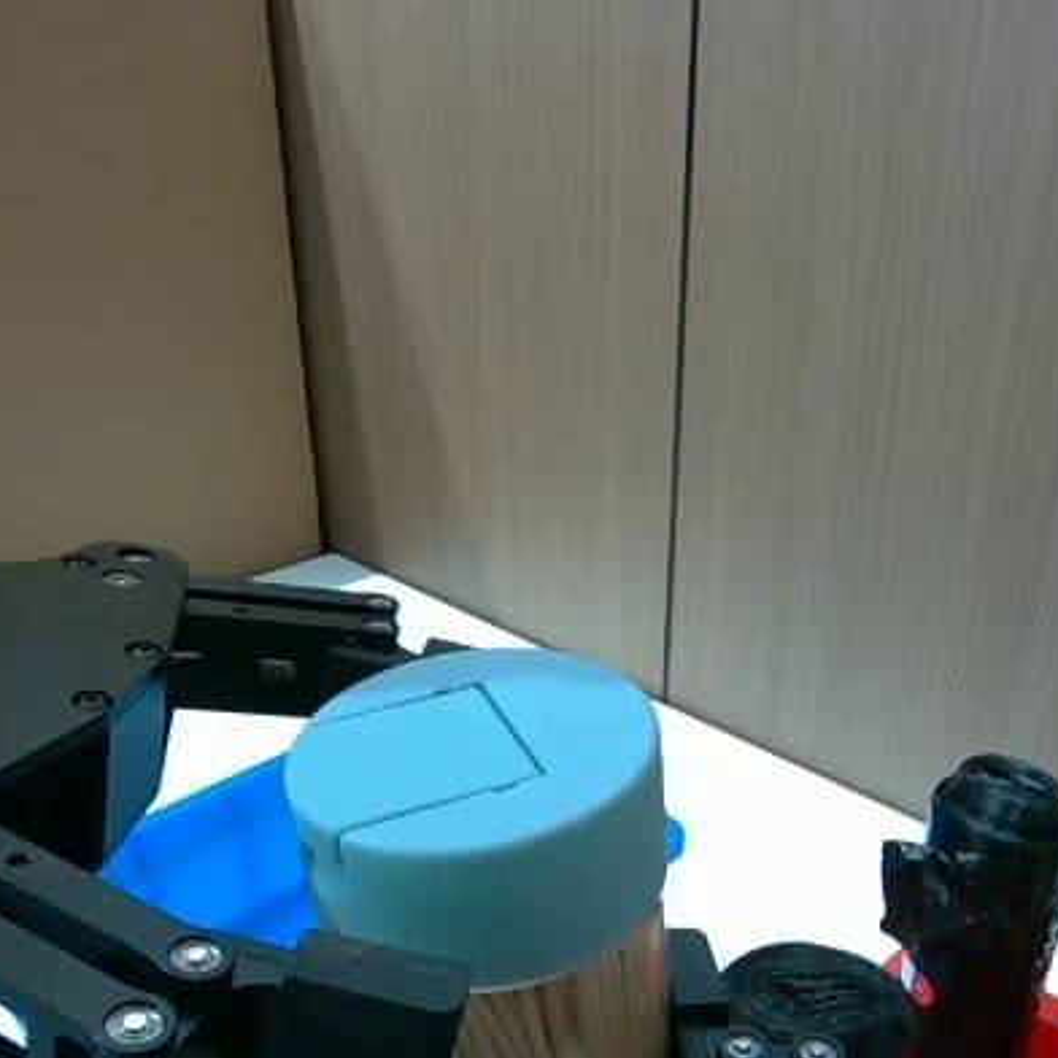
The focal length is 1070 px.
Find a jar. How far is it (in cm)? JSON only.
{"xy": [476, 797], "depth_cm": 12.3}
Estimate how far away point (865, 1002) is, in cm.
22.5
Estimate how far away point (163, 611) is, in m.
0.161
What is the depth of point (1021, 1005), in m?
0.310
